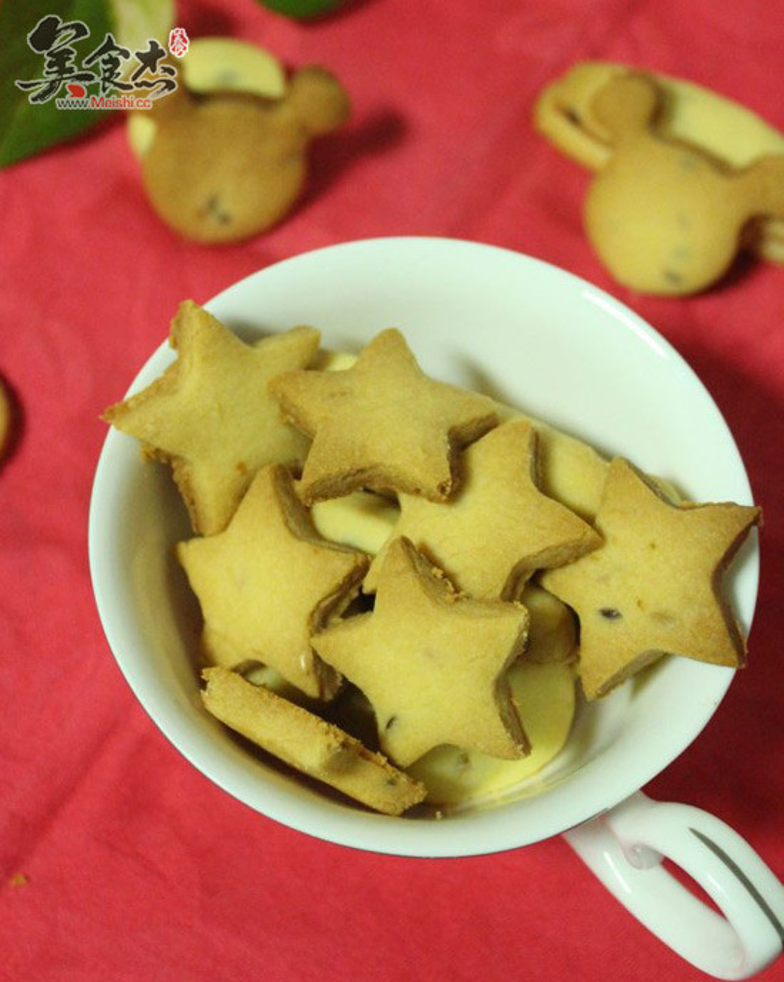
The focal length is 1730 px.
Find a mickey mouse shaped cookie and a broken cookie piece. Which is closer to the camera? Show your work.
Mickey mouse shaped cookie: pixel (237, 154), depth ~ 36.2 cm
Broken cookie piece: pixel (310, 741), depth ~ 26.8 cm
Comparison: 26.8 < 36.2
Answer: broken cookie piece
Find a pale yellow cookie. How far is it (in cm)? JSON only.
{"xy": [653, 583], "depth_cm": 28.1}
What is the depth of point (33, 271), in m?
0.373
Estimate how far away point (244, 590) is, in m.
0.287
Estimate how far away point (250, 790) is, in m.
0.269
